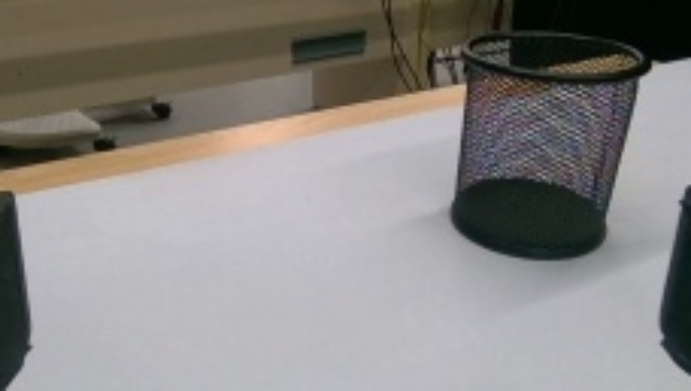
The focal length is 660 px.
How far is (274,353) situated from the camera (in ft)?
0.909

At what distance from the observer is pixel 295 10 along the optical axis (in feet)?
5.050

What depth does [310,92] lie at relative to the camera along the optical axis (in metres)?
2.405

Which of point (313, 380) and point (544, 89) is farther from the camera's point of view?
point (544, 89)

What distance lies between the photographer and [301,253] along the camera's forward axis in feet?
1.145

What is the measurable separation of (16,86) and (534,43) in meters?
1.228

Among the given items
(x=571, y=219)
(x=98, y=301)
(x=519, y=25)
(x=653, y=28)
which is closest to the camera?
(x=98, y=301)

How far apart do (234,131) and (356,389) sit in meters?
0.331

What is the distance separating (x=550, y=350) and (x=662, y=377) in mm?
41

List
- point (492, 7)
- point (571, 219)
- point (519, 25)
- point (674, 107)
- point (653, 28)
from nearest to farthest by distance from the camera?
point (571, 219) → point (674, 107) → point (653, 28) → point (519, 25) → point (492, 7)

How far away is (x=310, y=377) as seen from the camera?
10.46 inches

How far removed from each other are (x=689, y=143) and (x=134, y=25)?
116.7cm

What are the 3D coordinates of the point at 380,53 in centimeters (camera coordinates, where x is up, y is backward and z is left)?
(36.9, -171.2, -8.6)

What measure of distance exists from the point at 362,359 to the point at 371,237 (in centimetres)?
9.8

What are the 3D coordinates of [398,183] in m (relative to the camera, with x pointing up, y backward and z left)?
(0.008, -0.426, -0.032)

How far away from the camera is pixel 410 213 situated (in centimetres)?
39.0

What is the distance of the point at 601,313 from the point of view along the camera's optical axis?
1.015 ft

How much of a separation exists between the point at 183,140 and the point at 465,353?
12.94 inches

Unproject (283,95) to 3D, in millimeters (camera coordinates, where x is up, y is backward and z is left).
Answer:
(367, -2394, 232)

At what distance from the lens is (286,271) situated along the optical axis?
33.3cm

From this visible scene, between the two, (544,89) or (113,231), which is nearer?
(544,89)

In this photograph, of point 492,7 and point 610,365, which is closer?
point 610,365

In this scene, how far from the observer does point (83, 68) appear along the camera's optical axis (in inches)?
53.25
